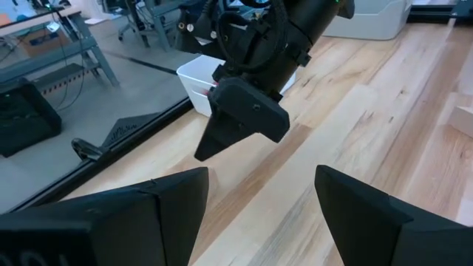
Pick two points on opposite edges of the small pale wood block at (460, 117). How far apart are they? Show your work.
Physical size ≈ 3.2 cm
Edge pixels: (460, 106), (460, 131)
Size in pixels = 131 - 106 = 25 px
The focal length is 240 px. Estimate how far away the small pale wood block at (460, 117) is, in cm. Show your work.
Distance = focal length * physical size / size in pixels = 240 * 3.2 / 25 = 30.7 cm
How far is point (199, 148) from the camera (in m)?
0.256
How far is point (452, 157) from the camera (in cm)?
27.9
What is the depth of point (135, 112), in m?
2.281
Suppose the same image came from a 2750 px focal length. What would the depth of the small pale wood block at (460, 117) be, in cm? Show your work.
Distance = focal length * physical size / size in pixels = 2750 * 3.2 / 25 = 352.0 cm
